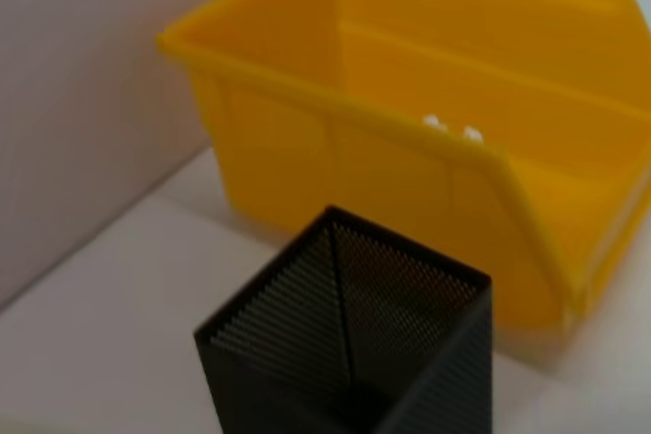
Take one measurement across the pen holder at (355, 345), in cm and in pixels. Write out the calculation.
Actual size ≈ 9.6 cm
Opposite edges: (202, 326), (491, 326)
Size in the image = 491 − 202 = 289 px
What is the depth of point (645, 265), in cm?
44.1
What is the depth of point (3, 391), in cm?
39.3
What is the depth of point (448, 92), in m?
0.503
